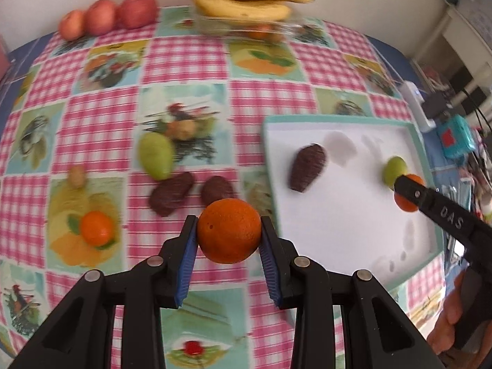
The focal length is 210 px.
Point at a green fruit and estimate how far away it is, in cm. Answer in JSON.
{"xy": [155, 148], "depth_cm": 20.1}
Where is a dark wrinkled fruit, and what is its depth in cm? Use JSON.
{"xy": [309, 163], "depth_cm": 21.3}
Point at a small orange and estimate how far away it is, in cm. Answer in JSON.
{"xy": [96, 225], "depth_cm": 17.4}
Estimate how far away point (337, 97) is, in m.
0.29
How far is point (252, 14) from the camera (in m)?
0.26
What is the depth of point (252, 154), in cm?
24.5
